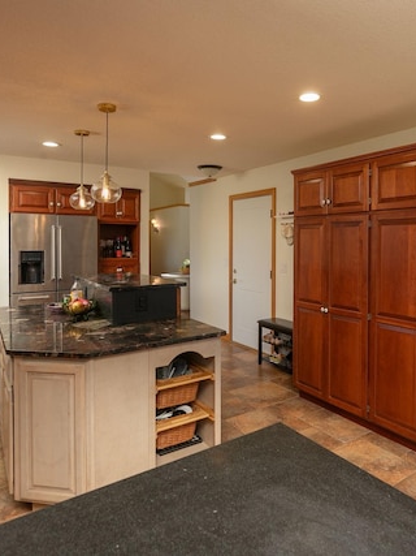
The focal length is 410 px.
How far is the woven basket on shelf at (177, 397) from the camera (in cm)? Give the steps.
Opposite edges: (156, 401), (198, 391)
True size ≈ 27.5 cm
Size in pixels = sqrt((198 - 156)^2 + (401 - 391)^2) = 43 px
Depth = focal length * true size / size in pixels = 410 * 27.5 / 43 = 262.2 cm
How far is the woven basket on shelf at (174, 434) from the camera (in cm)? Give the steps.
Opposite edges: (156, 442), (196, 430)
True size ≈ 26.5 cm
Size in pixels = sqrt((196 - 156)^2 + (442 - 430)^2) = 42 px
Depth = focal length * true size / size in pixels = 410 * 26.5 / 42 = 258.7 cm
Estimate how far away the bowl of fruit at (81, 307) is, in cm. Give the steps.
Opposite edges: (62, 307), (96, 307)
True size ≈ 24.6 cm
Size in pixels = 96 - 62 = 34 px
Depth = focal length * true size / size in pixels = 410 * 24.6 / 34 = 296.6 cm
